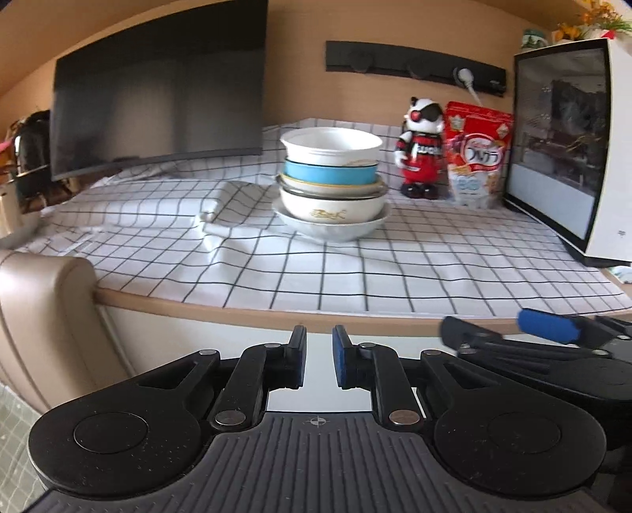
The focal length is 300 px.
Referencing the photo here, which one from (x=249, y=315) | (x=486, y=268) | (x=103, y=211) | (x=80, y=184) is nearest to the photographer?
(x=249, y=315)

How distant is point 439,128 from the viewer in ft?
1.903

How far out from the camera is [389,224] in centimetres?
51.0

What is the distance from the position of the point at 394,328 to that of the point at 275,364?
0.667 ft

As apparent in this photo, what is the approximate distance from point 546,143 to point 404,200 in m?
0.378

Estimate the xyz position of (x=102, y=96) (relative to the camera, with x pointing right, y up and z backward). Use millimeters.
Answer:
(-608, 466, -572)

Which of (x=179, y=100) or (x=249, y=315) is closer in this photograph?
(x=249, y=315)

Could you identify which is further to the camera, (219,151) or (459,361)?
(219,151)

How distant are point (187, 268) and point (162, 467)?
34.0cm

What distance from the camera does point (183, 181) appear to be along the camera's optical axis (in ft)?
1.921

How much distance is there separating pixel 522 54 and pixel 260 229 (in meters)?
0.759

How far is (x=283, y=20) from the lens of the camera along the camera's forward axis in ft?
1.921

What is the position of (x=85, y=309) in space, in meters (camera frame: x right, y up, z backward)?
(-0.283, -0.059, -0.276)

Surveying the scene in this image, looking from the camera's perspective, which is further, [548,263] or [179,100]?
[179,100]

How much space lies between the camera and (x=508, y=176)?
65.0 cm

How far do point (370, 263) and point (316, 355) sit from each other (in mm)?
138

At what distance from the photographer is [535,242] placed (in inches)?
18.34

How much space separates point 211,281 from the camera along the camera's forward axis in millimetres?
325

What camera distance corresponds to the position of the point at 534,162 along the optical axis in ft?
1.737

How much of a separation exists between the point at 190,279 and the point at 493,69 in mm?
868

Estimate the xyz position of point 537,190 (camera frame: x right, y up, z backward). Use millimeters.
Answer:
(507, 162, -526)

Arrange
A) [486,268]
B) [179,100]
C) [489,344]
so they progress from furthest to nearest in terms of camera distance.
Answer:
[179,100]
[486,268]
[489,344]

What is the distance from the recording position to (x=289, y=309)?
11.51 inches
